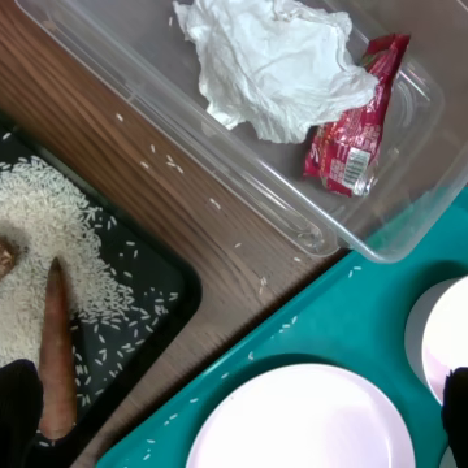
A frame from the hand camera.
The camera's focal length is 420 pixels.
Depth reading at the red-and-white wrapper (m)? Number only.
Answer: 0.335
sideways move needed to align with the red-and-white wrapper (m)? Number only. Positive means right.
Answer: +0.075
Would the hand remain short of the teal tray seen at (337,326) following a 0.3 meters forward move along its axis? True or false?
Answer: false
How far left or right of the fingertips is the teal tray (m)? Number only. Use signs: + is right.
Answer: +0.077
